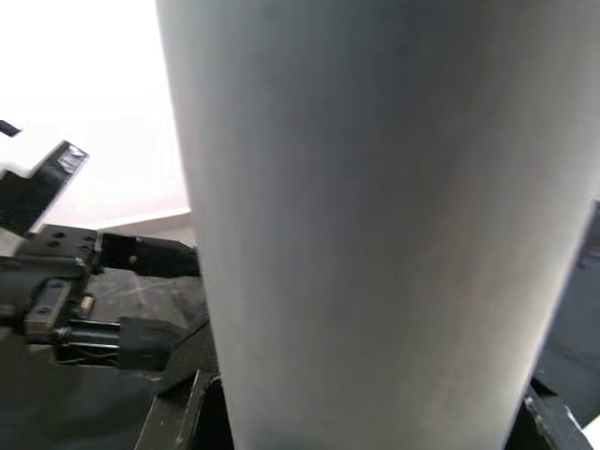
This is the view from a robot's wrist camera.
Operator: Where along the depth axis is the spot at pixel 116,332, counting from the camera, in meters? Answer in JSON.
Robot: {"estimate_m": 0.195}
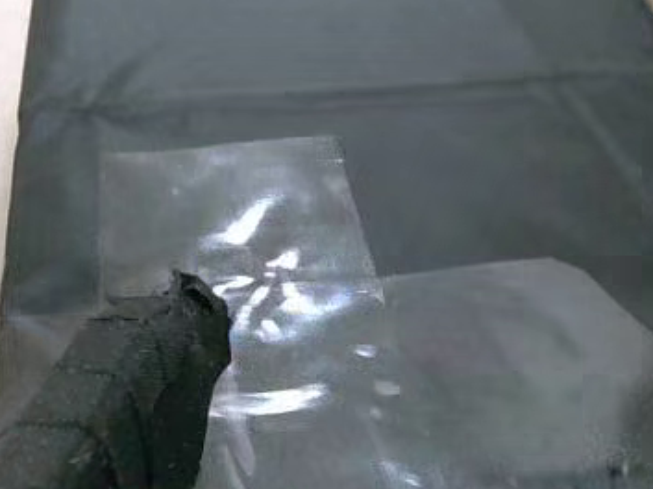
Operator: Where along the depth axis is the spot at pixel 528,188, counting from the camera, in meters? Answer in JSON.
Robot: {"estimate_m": 0.218}
